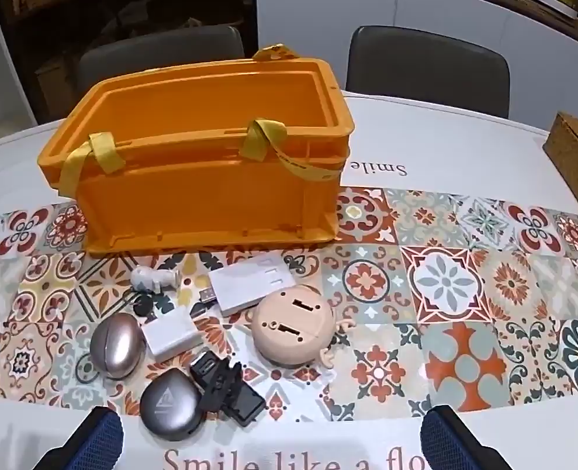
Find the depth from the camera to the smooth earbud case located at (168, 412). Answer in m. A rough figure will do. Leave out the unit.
0.24
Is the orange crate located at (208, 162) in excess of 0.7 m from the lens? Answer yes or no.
no
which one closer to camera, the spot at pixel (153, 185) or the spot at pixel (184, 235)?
spot at pixel (153, 185)
